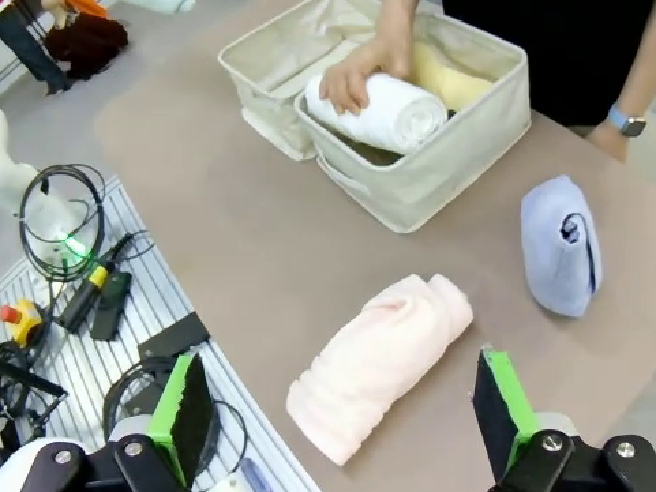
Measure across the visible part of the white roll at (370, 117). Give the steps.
Real span ≈ 9.7 cm
Opposite edges: (361, 142), (388, 75)
Span in pixels = √((388 - 361)² + (142 - 75)²) = 72 px
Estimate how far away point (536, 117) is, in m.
0.727
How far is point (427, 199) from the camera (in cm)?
64.5
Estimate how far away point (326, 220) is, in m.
0.724
